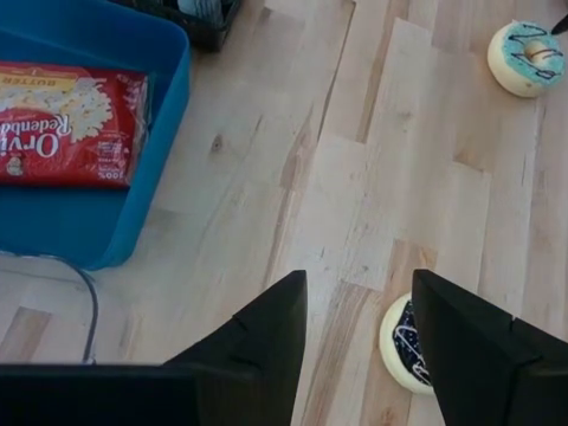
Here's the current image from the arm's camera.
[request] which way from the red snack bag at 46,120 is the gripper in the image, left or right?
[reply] right
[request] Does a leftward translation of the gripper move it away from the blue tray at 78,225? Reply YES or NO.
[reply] NO
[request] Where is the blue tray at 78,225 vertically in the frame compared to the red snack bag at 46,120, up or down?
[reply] down
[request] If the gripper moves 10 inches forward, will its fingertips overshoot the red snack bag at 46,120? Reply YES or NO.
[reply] YES
